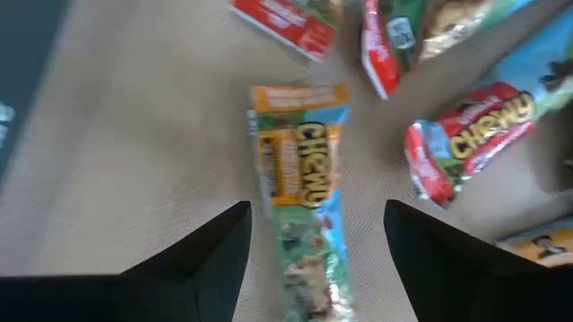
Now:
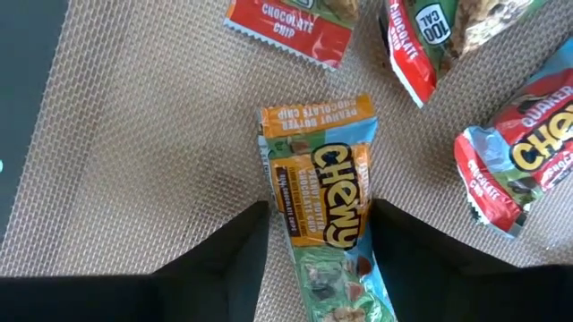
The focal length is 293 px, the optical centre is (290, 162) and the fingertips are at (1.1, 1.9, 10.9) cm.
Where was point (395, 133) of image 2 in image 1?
[361, 118]
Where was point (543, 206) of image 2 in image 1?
[466, 189]
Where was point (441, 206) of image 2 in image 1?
[393, 182]
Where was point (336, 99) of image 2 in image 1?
[316, 85]
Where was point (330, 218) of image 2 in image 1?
[304, 182]
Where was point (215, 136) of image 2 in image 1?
[210, 102]
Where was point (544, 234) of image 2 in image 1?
[466, 210]
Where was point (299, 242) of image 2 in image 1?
[277, 201]
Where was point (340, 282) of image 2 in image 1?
[307, 235]
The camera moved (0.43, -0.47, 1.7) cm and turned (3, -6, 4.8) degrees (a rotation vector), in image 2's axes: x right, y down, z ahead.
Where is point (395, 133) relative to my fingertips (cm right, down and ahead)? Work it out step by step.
Same point in image 1: (361, 118)
Lens distortion: small
With the camera's turn undone = (361, 118) rotated by (-3, 6, -4.8) degrees = (390, 125)
Parallax in y = 125 - 133 = -8 px, too small to triangulate
Depth ~ 9.2 cm
Right of the camera = (x - centre x) * depth / focal length = (395 - 290) * 9.2 / 293 = 3.3 cm
Down from the camera = (y - centre y) * depth / focal length = (133 - 162) * 9.2 / 293 = -0.9 cm
From the fingertips = (right, down, depth) - fingertips = (3.3, -0.9, 9.2) - (1.1, 1.9, 10.9) = (2.2, -2.8, -1.7) cm
Between the fingers? no
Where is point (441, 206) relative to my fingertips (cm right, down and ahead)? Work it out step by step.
Same point in image 1: (393, 182)
Lens distortion: small
With the camera's turn undone = (393, 182) rotated by (-3, 6, -4.8) degrees = (432, 188)
Parallax in y = 188 - 206 = -18 px
Pixels from centre = 188 - 162 = 26 px
Depth = (focal length * move down - pixels from centre * move ahead) / parallax = (293 * (-0.47) - 26 * 1.7) / (-18) = (-137.71 - 44.2) / (-18) = -181.91 / (-18) = 10.1 cm
Right of the camera = (x - centre x) * depth / focal length = (441 - 290) * 10.1 / 293 = 5.2 cm
Down from the camera = (y - centre y) * depth / focal length = (206 - 162) * 10.1 / 293 = 1.5 cm
From the fingertips = (right, down, depth) - fingertips = (5.2, 1.5, 10.1) - (1.1, 1.9, 10.9) = (4.1, -0.4, -0.8) cm
Between the fingers? maybe
